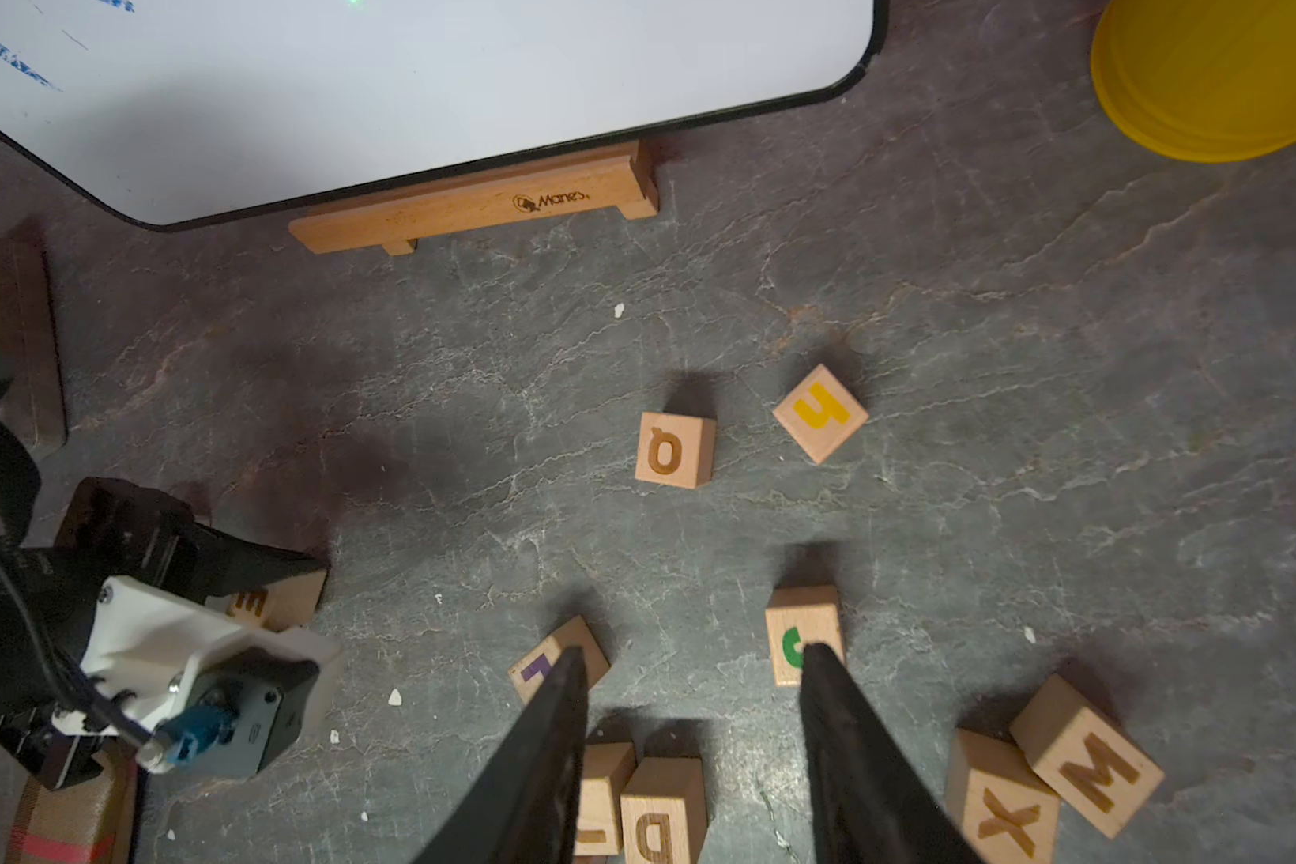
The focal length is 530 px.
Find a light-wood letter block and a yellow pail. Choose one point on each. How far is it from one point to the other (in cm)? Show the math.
Light-wood letter block: pixel (1090, 763), depth ≈ 19.0 cm
Yellow pail: pixel (1269, 16), depth ≈ 15.9 cm
Difference across the image ≈ 23.2 cm
Depth difference = 19.0 - 15.9 = 3.1 cm
Total distance = √(difference across the image² + depth difference²) = √(23.2² + 3.1²) = 23.4 cm
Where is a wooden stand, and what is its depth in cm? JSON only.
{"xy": [589, 180], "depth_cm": 23.4}
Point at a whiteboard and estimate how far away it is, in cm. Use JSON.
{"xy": [220, 65], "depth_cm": 22.5}
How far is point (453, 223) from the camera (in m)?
0.261
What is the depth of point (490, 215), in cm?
25.4
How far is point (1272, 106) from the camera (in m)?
0.185
